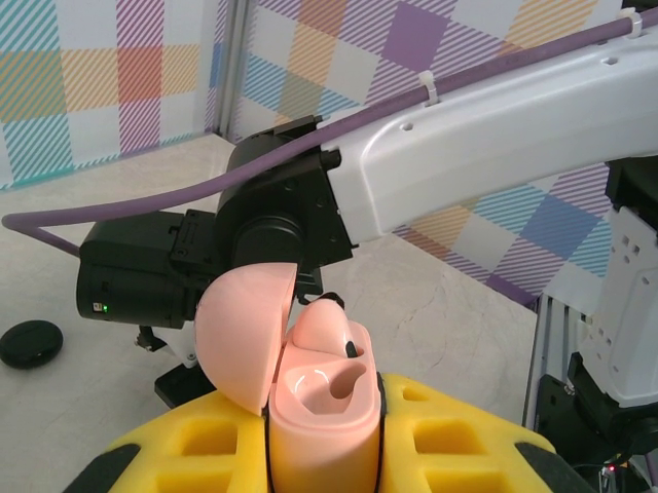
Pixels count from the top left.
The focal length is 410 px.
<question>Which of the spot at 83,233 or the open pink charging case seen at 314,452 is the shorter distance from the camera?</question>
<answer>The open pink charging case seen at 314,452.</answer>
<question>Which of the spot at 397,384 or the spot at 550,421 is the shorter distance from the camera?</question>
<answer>The spot at 397,384.</answer>
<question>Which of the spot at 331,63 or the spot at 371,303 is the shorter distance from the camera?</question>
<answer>The spot at 371,303.</answer>
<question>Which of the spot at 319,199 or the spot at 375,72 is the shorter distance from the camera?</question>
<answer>The spot at 319,199.</answer>
